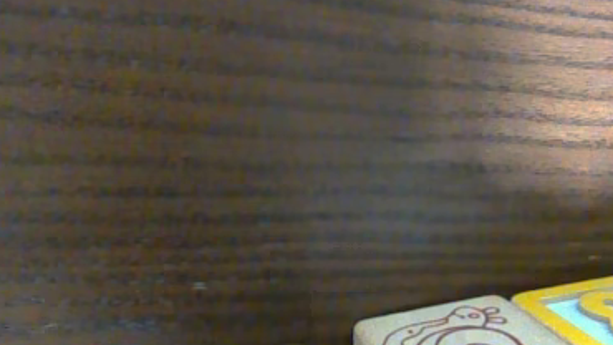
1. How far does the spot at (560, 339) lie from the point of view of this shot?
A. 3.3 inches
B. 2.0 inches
A. 3.3 inches
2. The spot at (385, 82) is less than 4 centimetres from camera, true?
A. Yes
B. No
B. No
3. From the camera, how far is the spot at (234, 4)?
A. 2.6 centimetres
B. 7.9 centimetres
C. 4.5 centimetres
B. 7.9 centimetres
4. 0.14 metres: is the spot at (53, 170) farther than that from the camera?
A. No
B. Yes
A. No
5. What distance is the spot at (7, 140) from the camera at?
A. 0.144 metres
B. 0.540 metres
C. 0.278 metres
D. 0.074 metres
D. 0.074 metres
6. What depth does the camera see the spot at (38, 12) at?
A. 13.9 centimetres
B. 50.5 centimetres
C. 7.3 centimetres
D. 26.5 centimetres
C. 7.3 centimetres
